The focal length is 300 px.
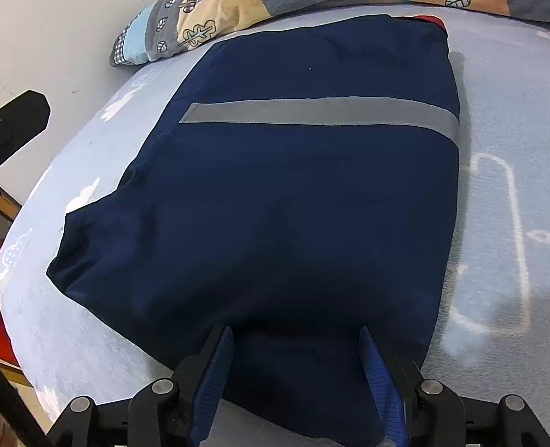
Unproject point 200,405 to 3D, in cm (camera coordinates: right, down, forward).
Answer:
(-2.3, 5.2, 7.2)

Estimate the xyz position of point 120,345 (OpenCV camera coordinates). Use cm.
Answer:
(-13.0, 9.6, 20.6)

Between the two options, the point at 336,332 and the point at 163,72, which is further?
the point at 163,72

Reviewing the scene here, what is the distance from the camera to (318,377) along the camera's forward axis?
0.393ft

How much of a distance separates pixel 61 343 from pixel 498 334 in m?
0.378

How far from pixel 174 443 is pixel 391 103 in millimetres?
220

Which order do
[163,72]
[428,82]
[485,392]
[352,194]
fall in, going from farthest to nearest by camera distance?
[163,72], [428,82], [352,194], [485,392]

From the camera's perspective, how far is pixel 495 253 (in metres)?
0.137

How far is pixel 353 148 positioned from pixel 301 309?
0.102 m

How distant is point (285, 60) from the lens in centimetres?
23.6

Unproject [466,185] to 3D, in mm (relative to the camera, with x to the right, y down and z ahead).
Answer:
(129, -29, 170)

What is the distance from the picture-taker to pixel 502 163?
167 mm

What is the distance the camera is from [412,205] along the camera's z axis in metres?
0.148

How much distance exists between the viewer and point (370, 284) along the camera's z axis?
0.134m

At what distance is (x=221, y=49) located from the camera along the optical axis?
270 millimetres

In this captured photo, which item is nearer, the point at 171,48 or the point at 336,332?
the point at 336,332

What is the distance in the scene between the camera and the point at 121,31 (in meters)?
0.819

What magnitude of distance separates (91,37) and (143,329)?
1.091 m

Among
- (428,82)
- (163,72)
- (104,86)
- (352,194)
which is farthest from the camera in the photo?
(104,86)

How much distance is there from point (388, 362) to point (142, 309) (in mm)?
141

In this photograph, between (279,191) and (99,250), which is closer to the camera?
(279,191)

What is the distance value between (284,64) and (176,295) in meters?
0.205

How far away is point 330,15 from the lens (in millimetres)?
480
